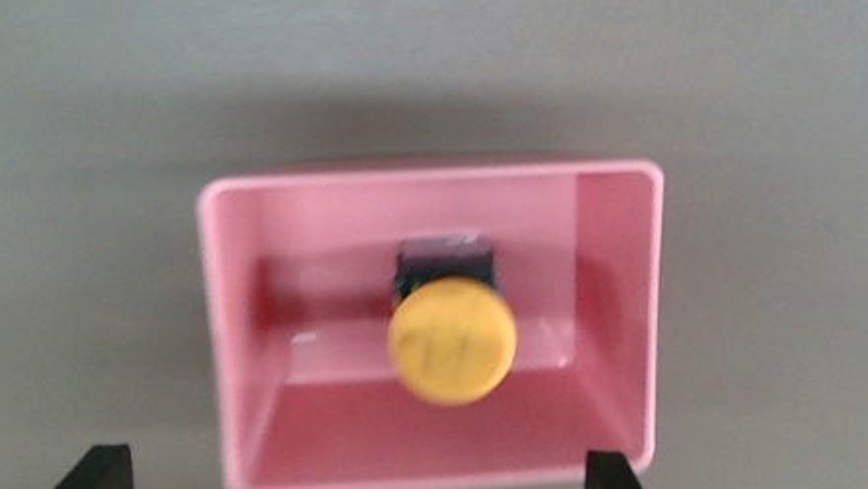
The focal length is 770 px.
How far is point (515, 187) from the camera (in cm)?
30.9
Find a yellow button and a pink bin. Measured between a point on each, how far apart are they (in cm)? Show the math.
Yellow button: at (453, 330), depth ≈ 23.3 cm
Pink bin: at (320, 420), depth ≈ 29.5 cm
Offset across the image ≈ 6.6 cm
Depth offset = 29.5 − 23.3 = 6.2 cm
Straight-line distance = √(offset across the image² + depth offset²) = √(6.6² + 6.2²) = 9.1 cm
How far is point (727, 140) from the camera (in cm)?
31.5
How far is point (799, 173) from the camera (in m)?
0.320
